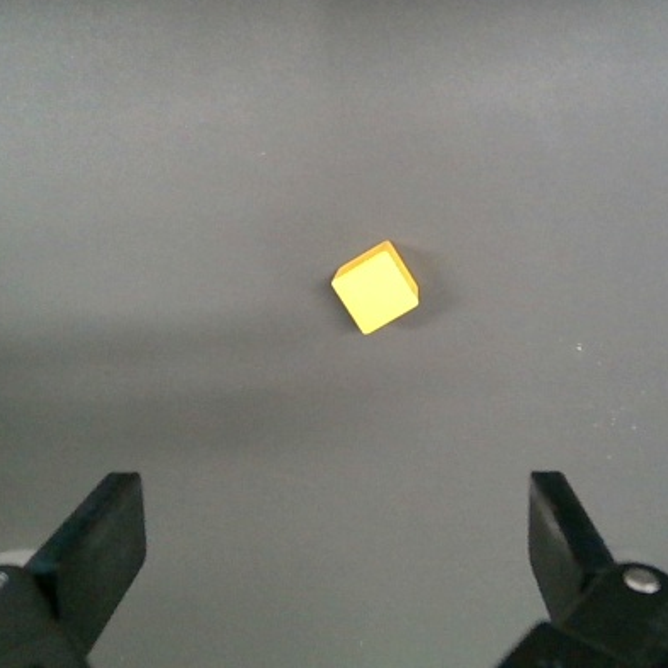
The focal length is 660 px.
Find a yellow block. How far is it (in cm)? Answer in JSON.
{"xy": [374, 284], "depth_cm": 51.2}
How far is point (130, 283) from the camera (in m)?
0.571
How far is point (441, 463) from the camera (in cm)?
58.6
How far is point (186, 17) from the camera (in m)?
0.526
